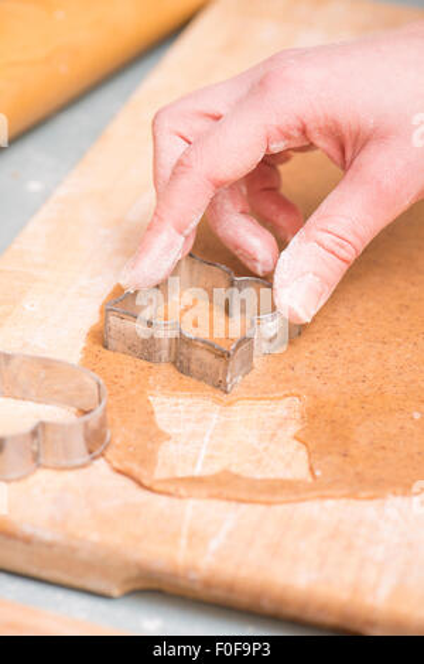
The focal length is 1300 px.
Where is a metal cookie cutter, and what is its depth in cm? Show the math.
Location: (190, 345)
Edges: (105, 325), (300, 329)
Size in pixels = sqrt((300 - 105)^2 + (329 - 325)^2) = 195 px
Actual size: about 5.6 cm
Depth = focal length * actual size / size in pixels = 1300 * 5.6 / 195 = 37.3 cm
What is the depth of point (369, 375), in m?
0.378
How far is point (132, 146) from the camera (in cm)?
49.0
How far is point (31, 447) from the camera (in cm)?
33.6
